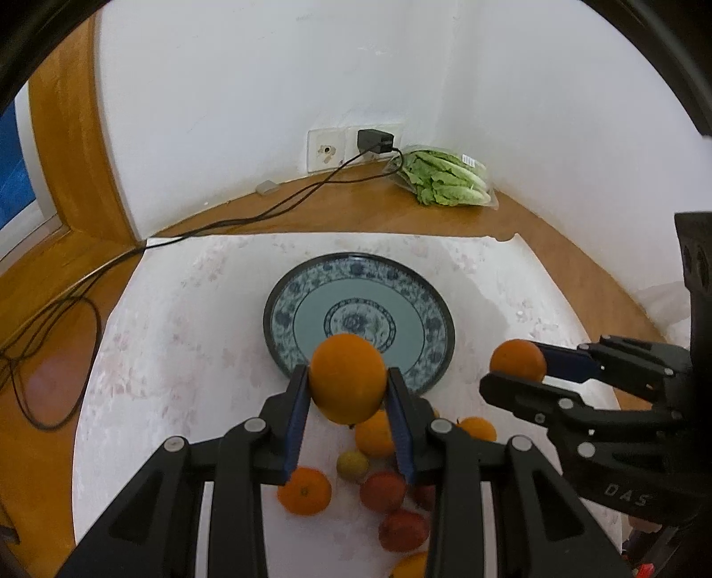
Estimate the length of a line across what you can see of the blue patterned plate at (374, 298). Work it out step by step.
Physical size ≈ 17.7 cm
Opposite edges: (266, 305), (454, 332)
Size in the image = √((454 − 266)² + (332 − 305)²) = 190 px
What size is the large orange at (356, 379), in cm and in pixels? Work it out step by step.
Physical size ≈ 3.1 cm
Opposite edges: (309, 379), (386, 379)
Size in the image = 386 − 309 = 77 px
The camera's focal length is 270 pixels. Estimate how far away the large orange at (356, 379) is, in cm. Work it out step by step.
Distance = focal length × physical size / size in the image = 270 × 3.1 / 77 = 10.9 cm
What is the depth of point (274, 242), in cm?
34.0
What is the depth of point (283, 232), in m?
0.36
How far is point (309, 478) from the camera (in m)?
0.14
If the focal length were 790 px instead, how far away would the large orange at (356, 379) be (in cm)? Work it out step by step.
Distance = focal length × physical size / size in the image = 790 × 3.1 / 77 = 31.8 cm
